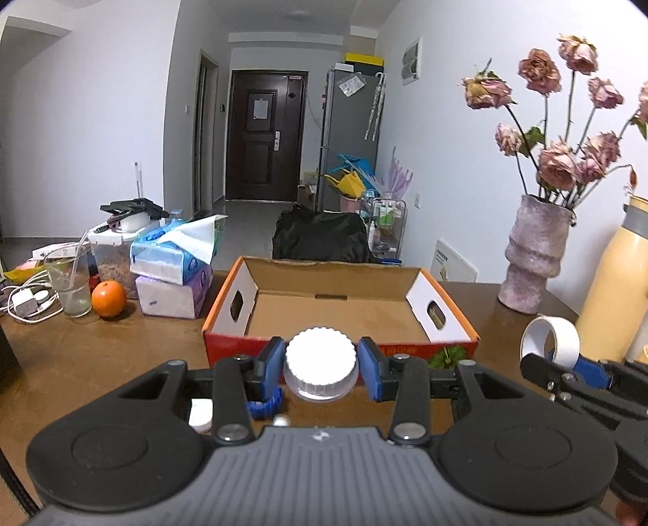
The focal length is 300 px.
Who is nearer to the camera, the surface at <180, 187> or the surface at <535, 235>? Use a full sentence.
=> Looking at the surface at <180, 187> and the surface at <535, 235>, the camera sits closer to the surface at <535, 235>.
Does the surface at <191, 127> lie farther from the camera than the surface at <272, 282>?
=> Yes.
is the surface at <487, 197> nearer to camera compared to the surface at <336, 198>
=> Yes.
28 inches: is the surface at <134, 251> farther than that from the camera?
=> No.
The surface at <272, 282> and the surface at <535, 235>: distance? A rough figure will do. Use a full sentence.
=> The estimated distance from the surface at <535, 235> to the surface at <272, 282> is 20 inches.
